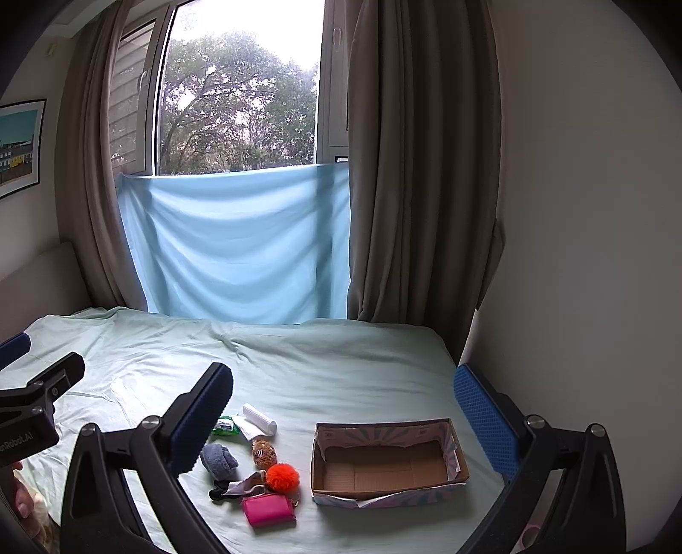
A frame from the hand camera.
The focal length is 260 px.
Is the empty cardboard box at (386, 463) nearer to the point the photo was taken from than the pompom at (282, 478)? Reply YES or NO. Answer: NO
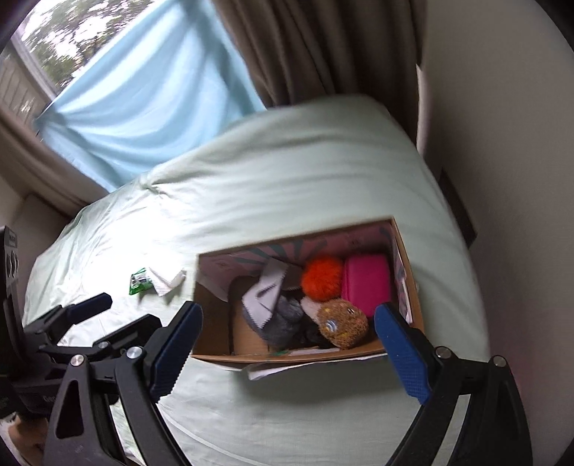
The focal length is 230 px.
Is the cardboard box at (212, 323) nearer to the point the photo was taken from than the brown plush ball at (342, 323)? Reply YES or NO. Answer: NO
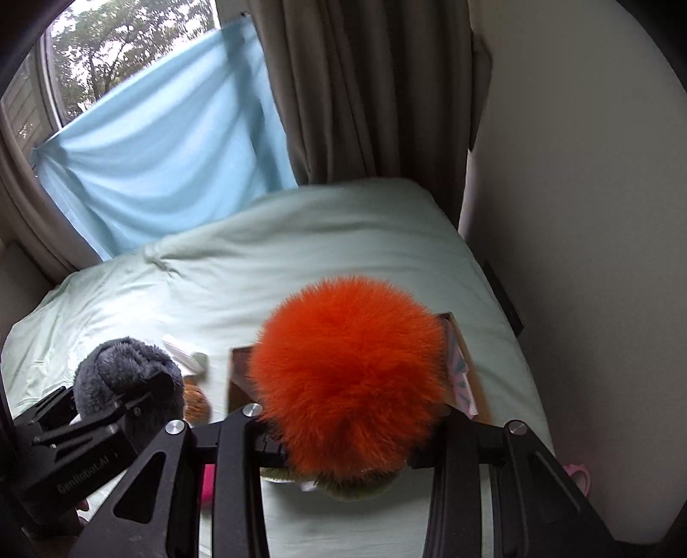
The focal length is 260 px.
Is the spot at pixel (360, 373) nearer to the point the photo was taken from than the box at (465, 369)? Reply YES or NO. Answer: YES
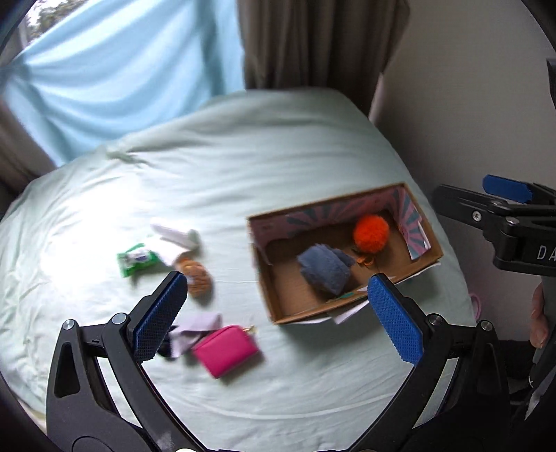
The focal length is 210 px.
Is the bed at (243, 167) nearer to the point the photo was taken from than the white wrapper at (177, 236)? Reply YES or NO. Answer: NO
